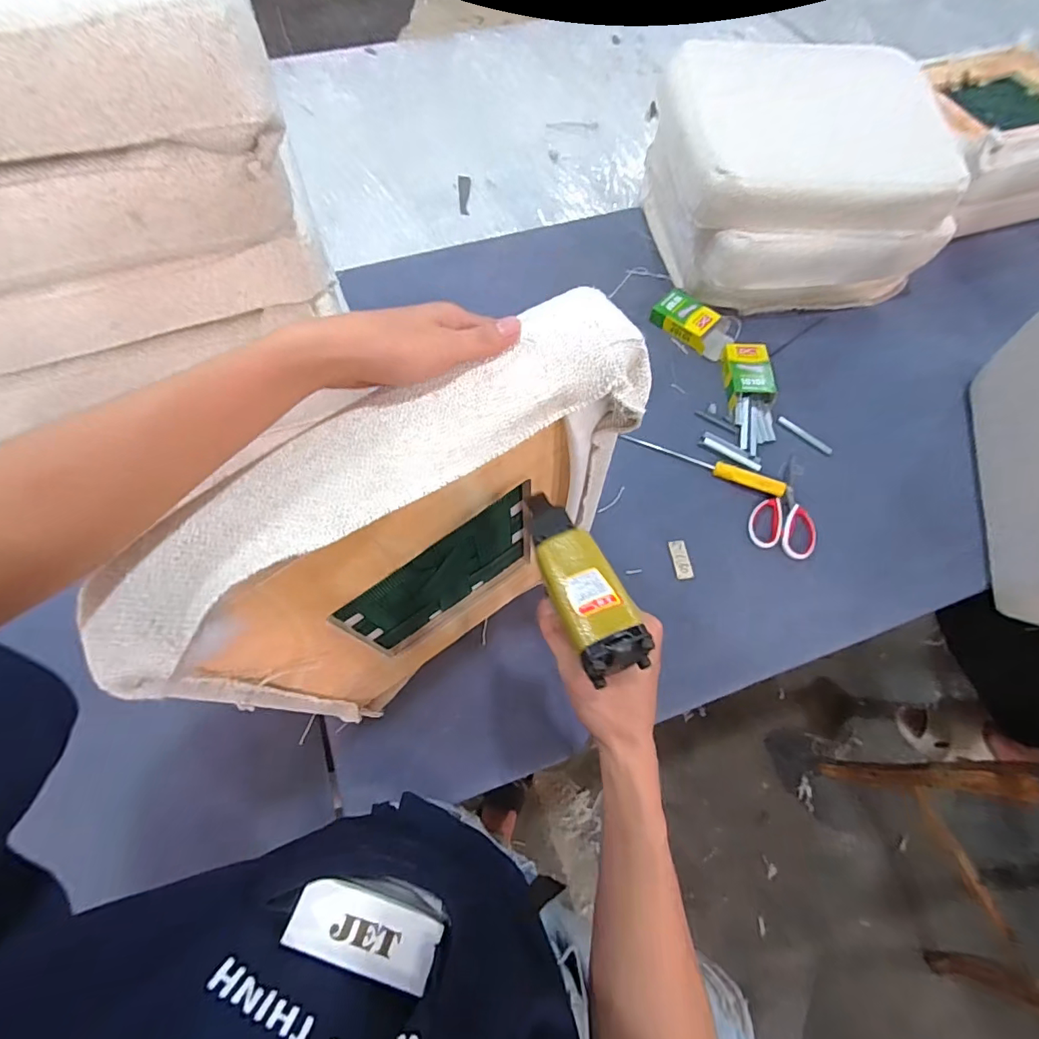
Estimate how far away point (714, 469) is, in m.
0.81
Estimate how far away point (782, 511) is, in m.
0.80
